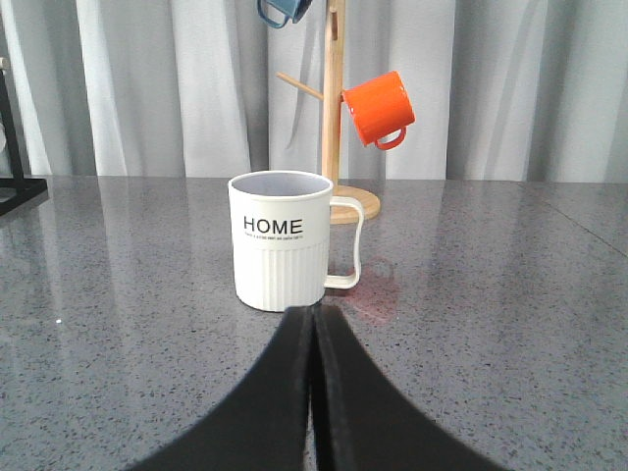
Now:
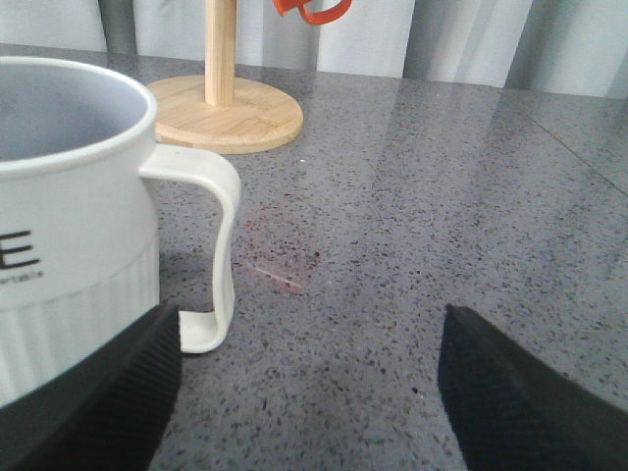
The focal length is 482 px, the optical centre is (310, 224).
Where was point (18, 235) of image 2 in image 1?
[298, 221]
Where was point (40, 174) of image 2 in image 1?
[307, 199]
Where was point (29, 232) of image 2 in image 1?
[301, 220]
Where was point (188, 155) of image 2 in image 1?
[345, 198]
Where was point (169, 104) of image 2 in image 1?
hidden
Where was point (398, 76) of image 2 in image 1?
[442, 178]
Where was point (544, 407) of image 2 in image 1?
on the gripper
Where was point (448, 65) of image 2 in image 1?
[478, 169]
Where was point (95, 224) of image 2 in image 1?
[318, 219]
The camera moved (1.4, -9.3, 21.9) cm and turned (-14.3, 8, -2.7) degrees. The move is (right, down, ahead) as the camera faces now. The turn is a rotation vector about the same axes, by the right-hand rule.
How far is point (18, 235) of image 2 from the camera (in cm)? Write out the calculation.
In image 1: (298, 221)
Lens distortion: small
Corrected for the turn = (298, 221) rotated by (14.3, -8, 2.7) degrees = (231, 95)
Parallax in x = 231 - 18 = 213 px
Pixels from centre = 231 - 310 = -79 px
Depth = (focal length * move right - pixels from centre * move ahead) / parallax = (482 * 1.4 - (-79) * 21.9) / 213 = (674.8 - (-1730.1)) / 213 = 2404.9 / 213 = 11.3 cm
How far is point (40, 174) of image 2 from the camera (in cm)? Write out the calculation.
In image 1: (307, 199)
Lens distortion: small
Corrected for the turn = (307, 199) rotated by (14.3, -8, 2.7) degrees = (241, 71)
Parallax in x = 241 - 40 = 201 px
Pixels from centre = 241 - 310 = -69 px
Depth = (focal length * move right - pixels from centre * move ahead) / parallax = (482 * 1.4 - (-69) * 21.9) / 201 = (674.8 - (-1511.1)) / 201 = 2185.9 / 201 = 10.9 cm
